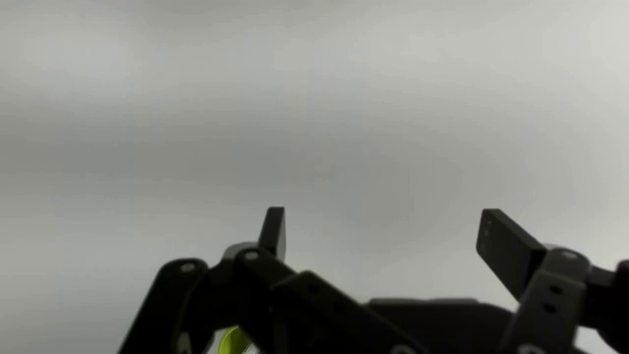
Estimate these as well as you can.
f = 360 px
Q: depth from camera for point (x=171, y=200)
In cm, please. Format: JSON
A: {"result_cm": 45}
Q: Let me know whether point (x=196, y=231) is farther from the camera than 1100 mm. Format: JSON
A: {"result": false}
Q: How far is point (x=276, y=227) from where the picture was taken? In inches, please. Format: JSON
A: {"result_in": 5}
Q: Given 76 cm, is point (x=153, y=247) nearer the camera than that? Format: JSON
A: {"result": true}
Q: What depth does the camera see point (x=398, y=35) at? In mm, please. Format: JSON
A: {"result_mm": 376}
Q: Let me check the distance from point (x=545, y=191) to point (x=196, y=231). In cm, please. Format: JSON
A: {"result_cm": 41}
